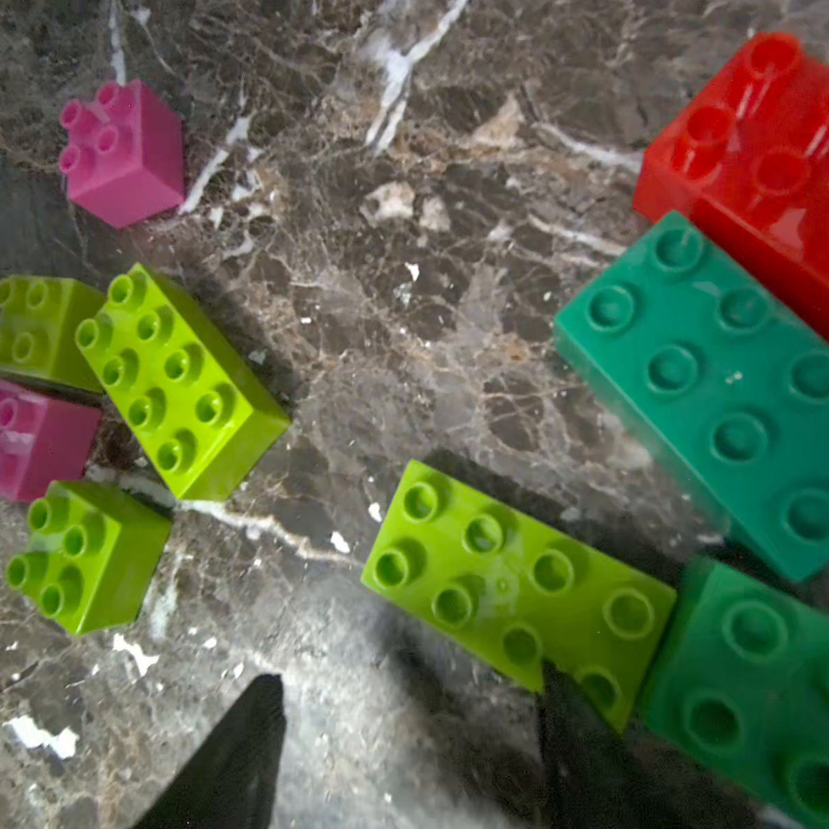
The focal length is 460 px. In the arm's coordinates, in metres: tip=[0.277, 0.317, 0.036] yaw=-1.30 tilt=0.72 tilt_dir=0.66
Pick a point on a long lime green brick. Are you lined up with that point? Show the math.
Long lime green brick: pixel (511, 581)
Going straight down, the gripper lands at: (438, 662)
Gap right in the picture ≈ 0.021 m
Gap up in the picture ≈ 0.020 m
Picture right, in the arm's axes = (cos(yaw), sin(yaw)) = (cos(-1.30), sin(-1.30)) = (0.267, -0.964)
Picture up, in the arm's axes = (-sin(yaw), cos(yaw)) = (0.964, 0.267)
Move = gap right × picture right + gap up × picture up = 0.021 × (0.267, -0.964) + 0.020 × (0.964, 0.267) = (0.025, -0.015) m
New position = tip + move = (0.277, 0.317) + (0.025, -0.015) = (0.302, 0.302) m
Distance to move = √(0.025² + (-0.015)²) = 0.029 m
Lined up (within 0.02 m)? 0.029 ≥ 0.02, so no
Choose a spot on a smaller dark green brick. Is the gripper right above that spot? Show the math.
Smaller dark green brick: pixel (781, 689)
Going straight down, the gripper lands at: (438, 662)
Gap right in the picture ≈ 0.066 m
Gap up in the picture ≈ 0.006 m (measured parallel to the ground, though from here the point appears below the landing spot)
Picture right, in the arm's axes = (cos(yaw), sin(yaw)) = (cos(-1.30), sin(-1.30)) = (0.267, -0.964)
Picture up, in the arm's axes = (-sin(yaw), cos(yaw)) = (0.964, 0.267)
Move = gap right × picture right + gap up × picture up = 0.066 × (0.267, -0.964) + 0.006 × (0.964, 0.267) = (0.023, -0.062) m
New position = tip + move = (0.277, 0.317) + (0.023, -0.062) = (0.300, 0.255) m
Distance to move = √(0.023² + (-0.062)²) = 0.066 m
Lined up (within 0.02 m)? 0.066 ≥ 0.02, so no
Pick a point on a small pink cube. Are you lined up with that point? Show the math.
Small pink cube: pixel (18, 437)
Going straight down, the gripper lands at: (438, 662)
Gap right in the picture ≈ -0.131 m
Gap up in the picture ≈ 0.056 m
Picture right, in the arm's axes = (cos(yaw), sin(yaw)) = (cos(-1.30), sin(-1.30)) = (0.267, -0.964)
Picture up, in the arm's axes = (-sin(yaw), cos(yaw)) = (0.964, 0.267)
Move = gap right × picture right + gap up × picture up = -0.131 × (0.267, -0.964) + 0.056 × (0.964, 0.267) = (0.019, 0.141) m
New position = tip + move = (0.277, 0.317) + (0.019, 0.141) = (0.296, 0.458) m
Distance to move = √(0.019² + 0.141²) = 0.142 m
Lined up (within 0.02 m)? 0.142 ≥ 0.02, so no
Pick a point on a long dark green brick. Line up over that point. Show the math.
Long dark green brick: pixel (754, 402)
Going straight down, the gripper lands at: (438, 662)
Gap right in the picture ≈ 0.068 m
Gap up in the picture ≈ 0.053 m
Picture right, in the arm's axes = (cos(yaw), sin(yaw)) = (cos(-1.30), sin(-1.30)) = (0.267, -0.964)
Picture up, in the arm's axes = (-sin(yaw), cos(yaw)) = (0.964, 0.267)
Move = gap right × picture right + gap up × picture up = 0.068 × (0.267, -0.964) + 0.053 × (0.964, 0.267) = (0.069, -0.051) m
New position = tip + move = (0.277, 0.317) + (0.069, -0.051) = (0.346, 0.266) m
Distance to move = √(0.069² + (-0.051)²) = 0.086 m
Already lined up (within 0.02 m)? 0.086 ≥ 0.02, so no
